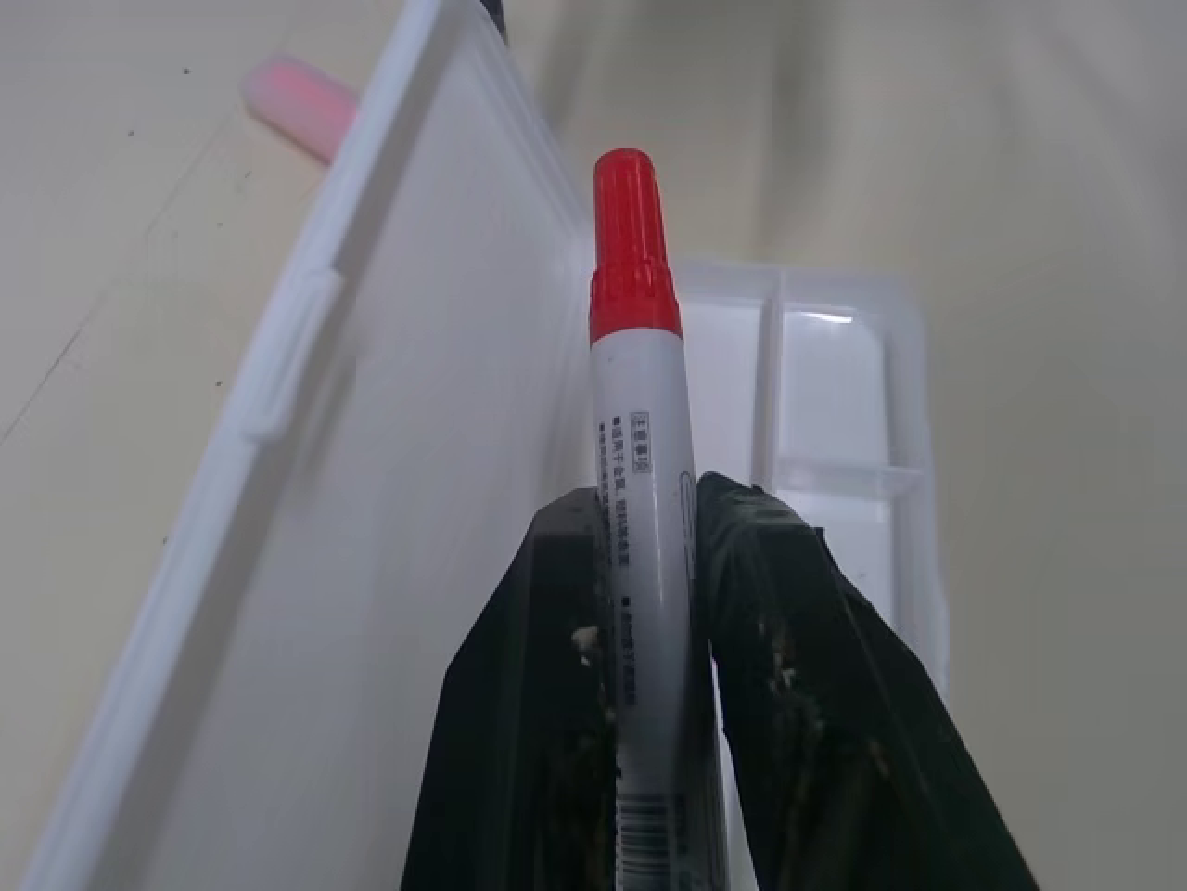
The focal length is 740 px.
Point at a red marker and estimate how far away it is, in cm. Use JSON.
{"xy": [670, 780], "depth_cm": 7.8}
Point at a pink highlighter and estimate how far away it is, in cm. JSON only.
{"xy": [290, 93], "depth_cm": 27.7}
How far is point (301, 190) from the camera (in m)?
0.255
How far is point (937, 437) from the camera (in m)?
0.188
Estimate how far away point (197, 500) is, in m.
0.089
